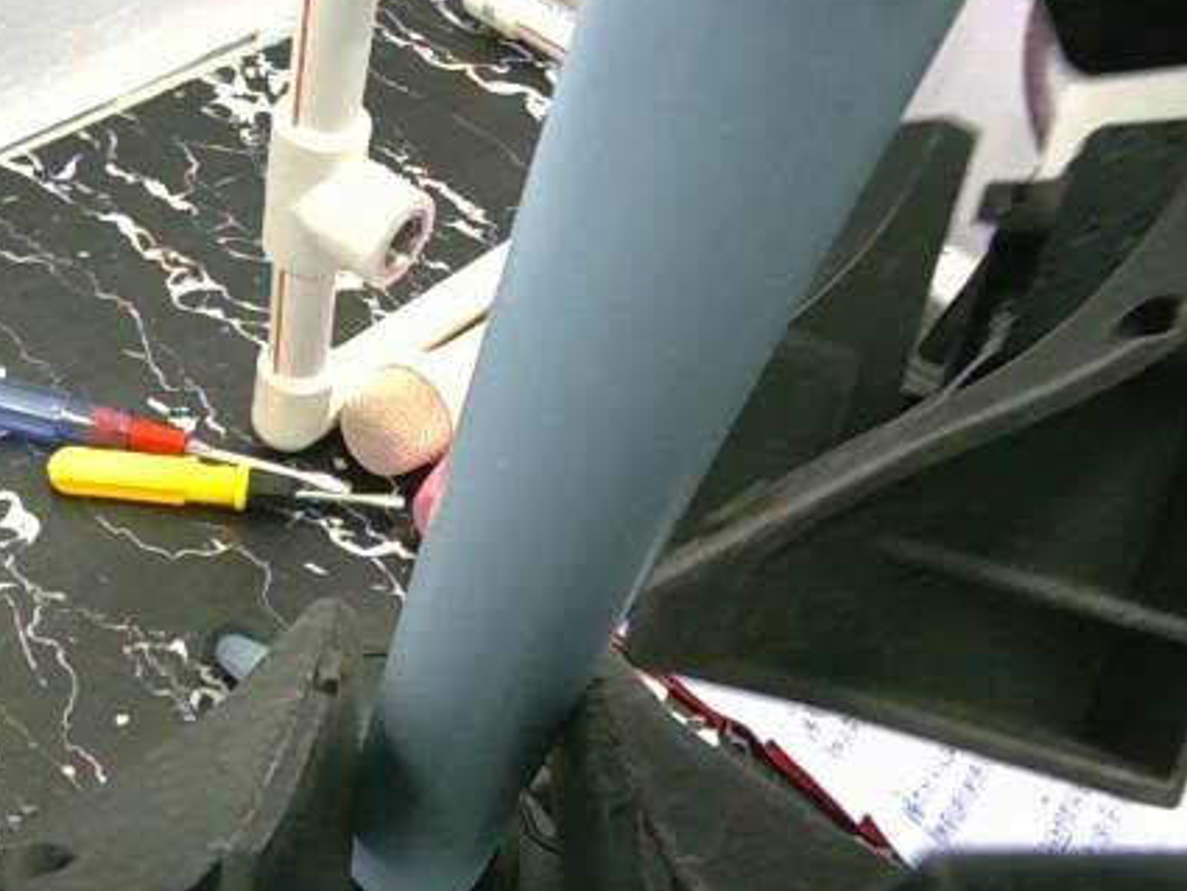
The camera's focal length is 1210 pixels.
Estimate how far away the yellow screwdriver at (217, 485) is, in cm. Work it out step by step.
Real size: about 14.9 cm
Edge pixels: (48, 467), (400, 506)
Size in the image = sqrt((400 - 48)^2 + (506 - 467)^2) = 354 px
Distance from the camera = focal length * real size / size in the image = 1210 * 14.9 / 354 = 50.9 cm
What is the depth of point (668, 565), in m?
0.153
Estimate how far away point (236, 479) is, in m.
0.509
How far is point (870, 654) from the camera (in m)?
0.157
